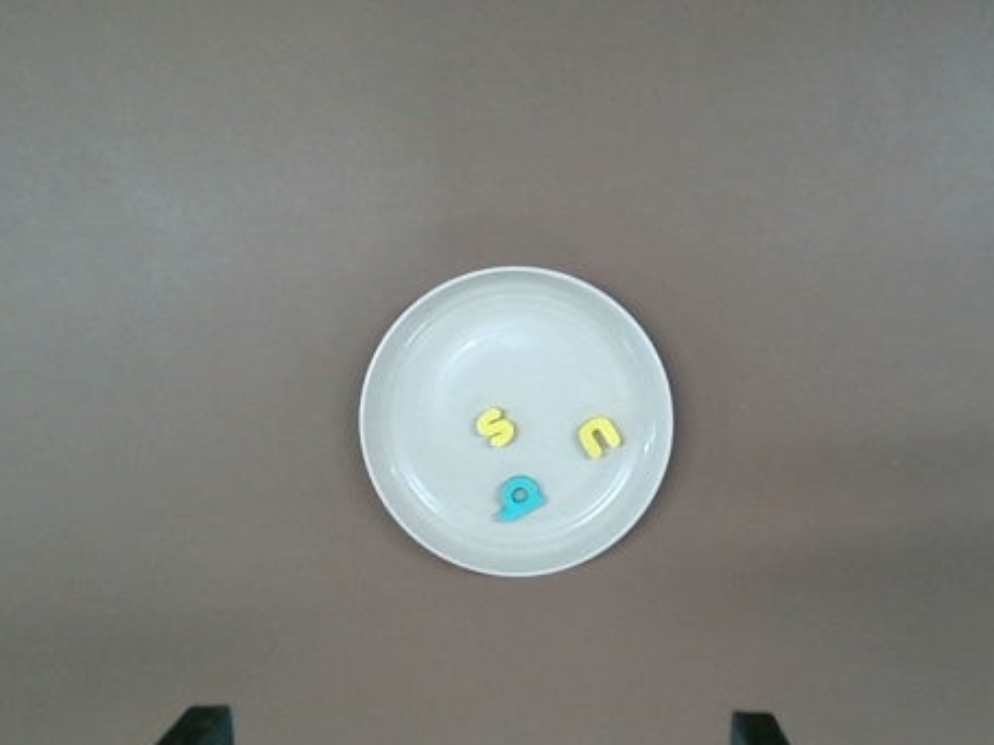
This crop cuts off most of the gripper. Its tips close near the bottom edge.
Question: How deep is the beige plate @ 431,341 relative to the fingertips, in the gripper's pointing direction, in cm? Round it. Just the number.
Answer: 39

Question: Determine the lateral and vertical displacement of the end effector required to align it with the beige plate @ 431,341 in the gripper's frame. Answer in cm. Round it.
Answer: left 6, up 7

